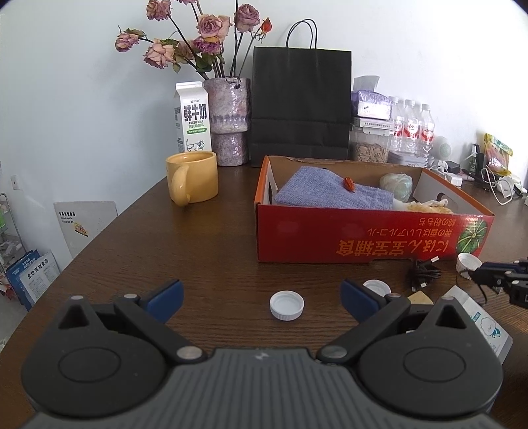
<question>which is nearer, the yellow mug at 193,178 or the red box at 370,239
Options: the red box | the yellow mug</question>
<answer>the red box</answer>
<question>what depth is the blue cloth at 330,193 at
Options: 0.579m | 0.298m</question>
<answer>0.298m</answer>
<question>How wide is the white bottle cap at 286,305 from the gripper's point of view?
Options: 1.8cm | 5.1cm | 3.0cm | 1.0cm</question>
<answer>3.0cm</answer>
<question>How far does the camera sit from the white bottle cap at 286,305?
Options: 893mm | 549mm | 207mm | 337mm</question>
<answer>207mm</answer>
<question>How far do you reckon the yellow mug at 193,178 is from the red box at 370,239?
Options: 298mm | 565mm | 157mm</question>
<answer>298mm</answer>
